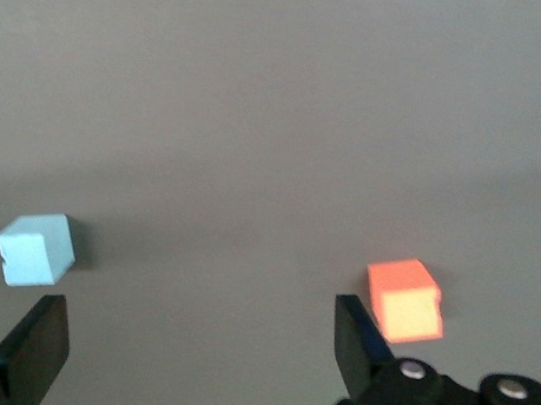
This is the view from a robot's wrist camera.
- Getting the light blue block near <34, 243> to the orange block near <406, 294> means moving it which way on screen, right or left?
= right
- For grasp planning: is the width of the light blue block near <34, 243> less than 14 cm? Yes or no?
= Yes.
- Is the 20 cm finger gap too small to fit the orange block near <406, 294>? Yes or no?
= No.
